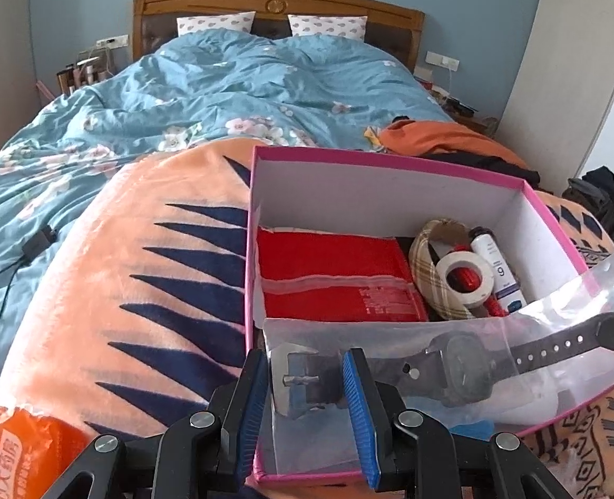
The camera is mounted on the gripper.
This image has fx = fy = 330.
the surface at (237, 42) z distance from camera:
55.8 in
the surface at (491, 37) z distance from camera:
63.8 in
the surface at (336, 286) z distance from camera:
9.9 in
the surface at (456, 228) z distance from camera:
13.3 in
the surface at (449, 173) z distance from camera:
11.6 in
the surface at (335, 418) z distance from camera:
4.7 in
